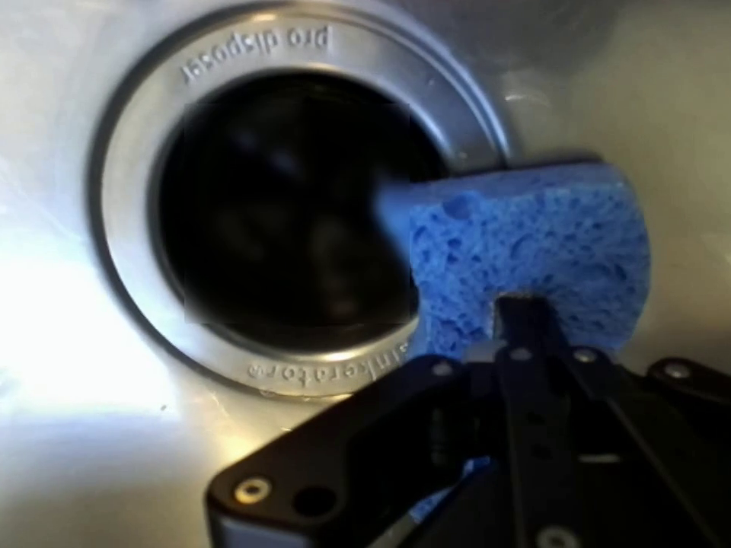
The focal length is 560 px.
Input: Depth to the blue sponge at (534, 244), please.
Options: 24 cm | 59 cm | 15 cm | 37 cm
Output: 15 cm
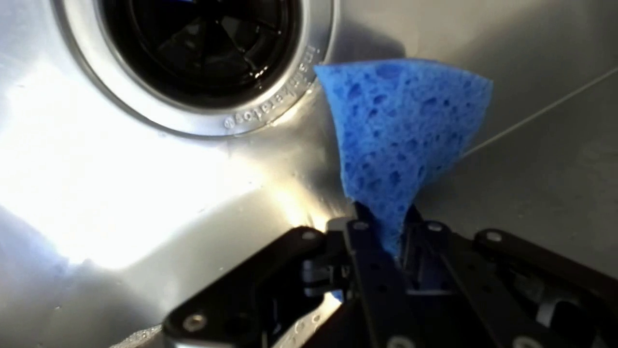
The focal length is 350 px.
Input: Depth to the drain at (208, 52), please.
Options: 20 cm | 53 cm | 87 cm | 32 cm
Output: 20 cm
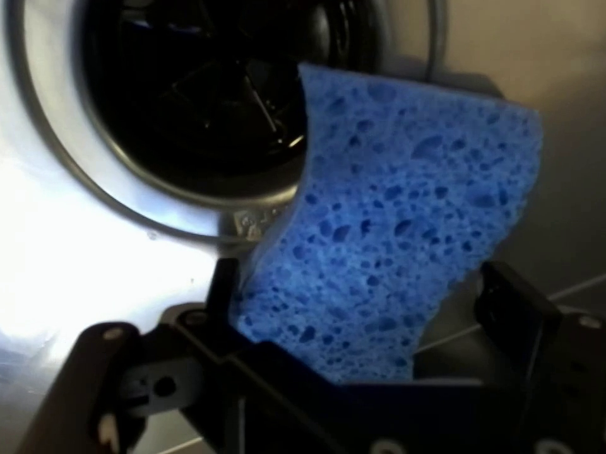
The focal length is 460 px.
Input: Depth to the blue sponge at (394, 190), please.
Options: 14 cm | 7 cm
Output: 14 cm
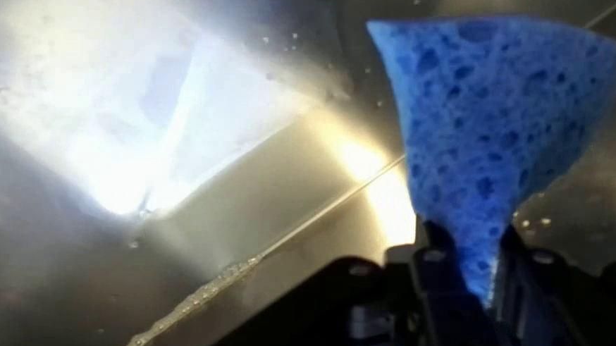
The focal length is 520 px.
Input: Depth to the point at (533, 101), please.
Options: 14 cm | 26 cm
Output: 14 cm
